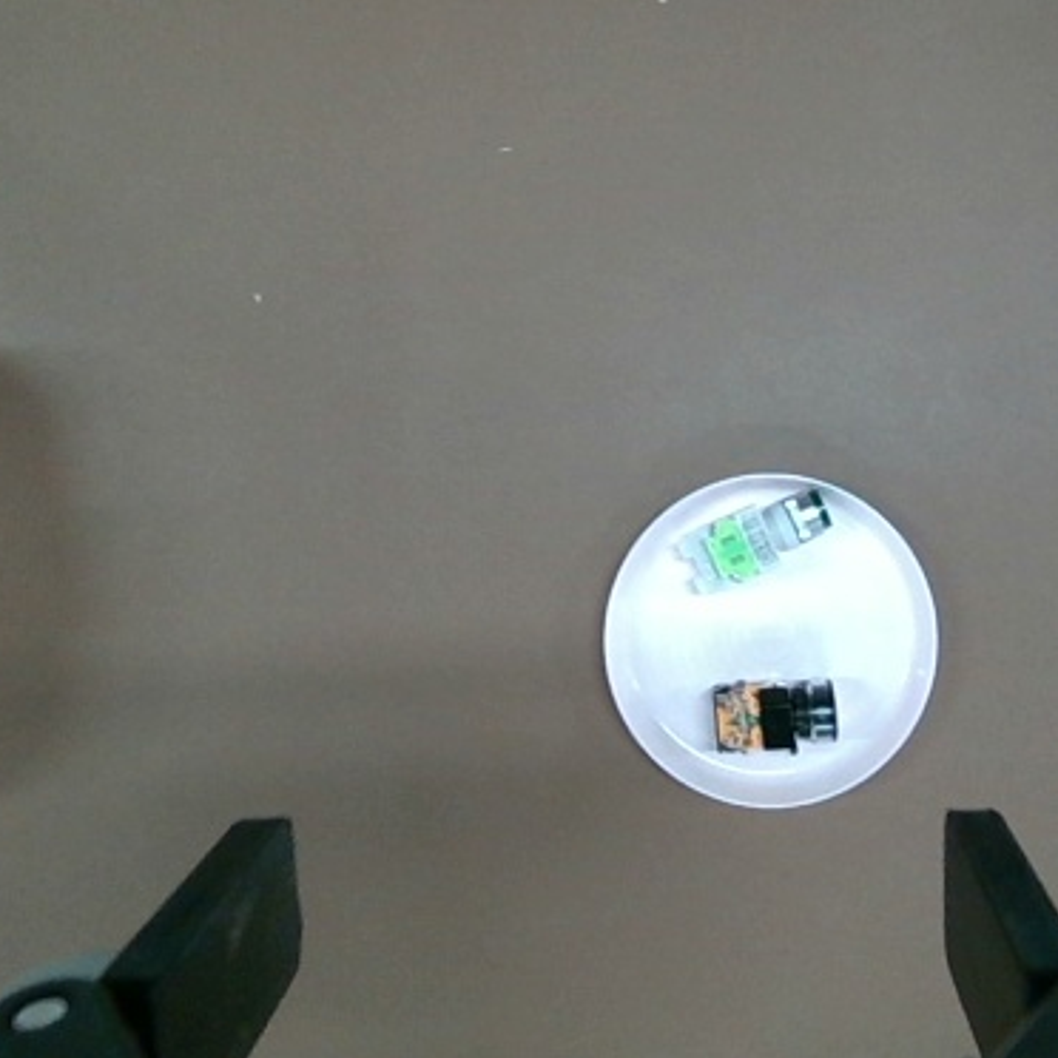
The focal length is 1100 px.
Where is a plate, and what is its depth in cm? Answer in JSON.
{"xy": [840, 615], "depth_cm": 62.5}
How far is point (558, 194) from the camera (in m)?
0.64
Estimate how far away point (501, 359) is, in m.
0.63
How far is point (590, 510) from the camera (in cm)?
63.0
